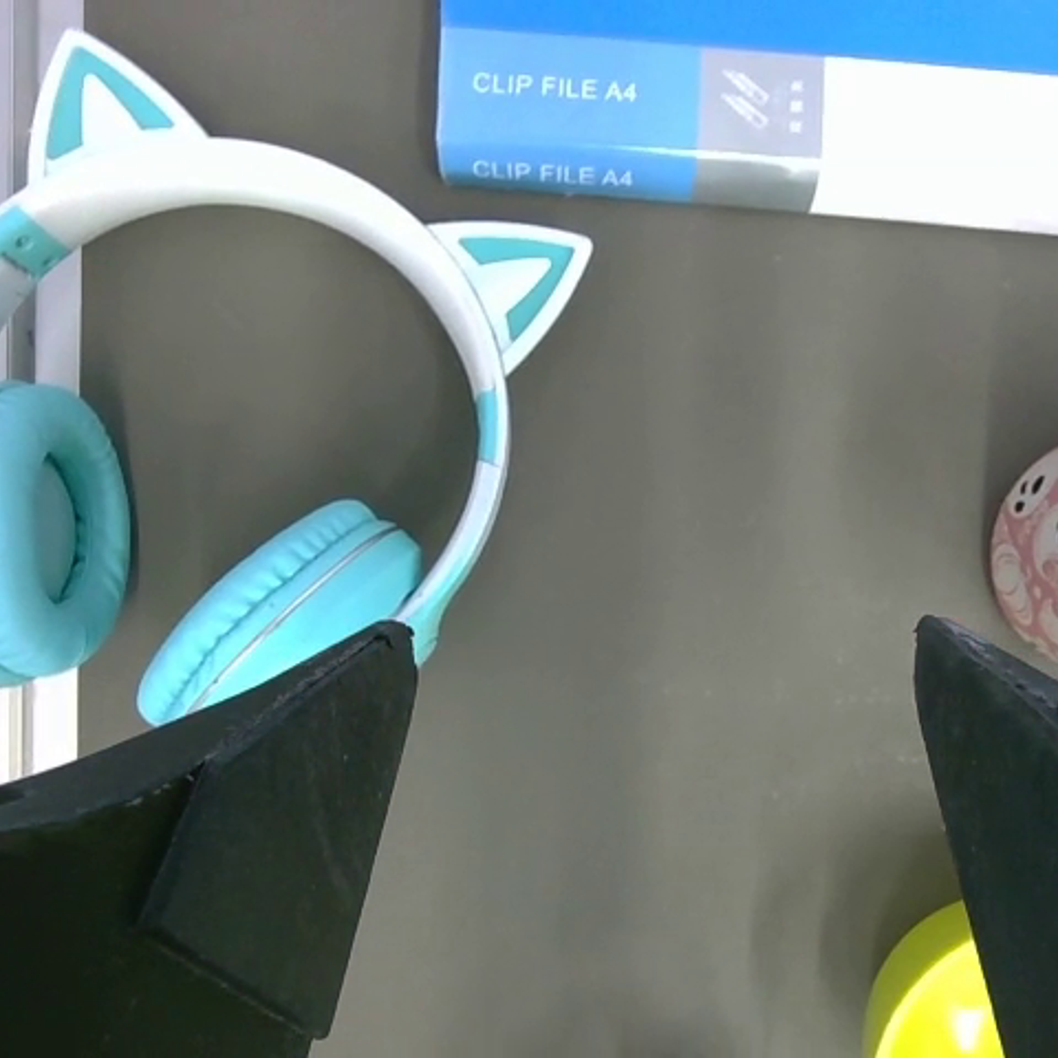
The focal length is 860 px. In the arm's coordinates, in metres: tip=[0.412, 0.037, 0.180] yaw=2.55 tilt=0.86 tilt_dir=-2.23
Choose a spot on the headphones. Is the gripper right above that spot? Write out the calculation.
Headphones: pixel (34, 505)
Going straight down, the gripper lands at: (630, 579)
Error right in the picture ≈ -0.172 m
Error up in the picture ≈ 0.025 m
Picture right, in the arm's axes = (cos(yaw), sin(yaw)) = (cos(2.55), sin(2.55)) = (-0.830, 0.558)
Picture up, in the arm's axes = (-sin(yaw), cos(yaw)) = (-0.558, -0.830)
Move = error right × picture right + error up × picture up = -0.172 × (-0.830, 0.558) + 0.025 × (-0.558, -0.830) = (0.129, -0.117) m
Target = tip + move = (0.412, 0.037) + (0.129, -0.117) = (0.541, -0.080) m
Length of the move = √(0.129² + (-0.117)²) = 0.174 m
Lined up (within 0.02 m)? 0.174 ≥ 0.02, so no
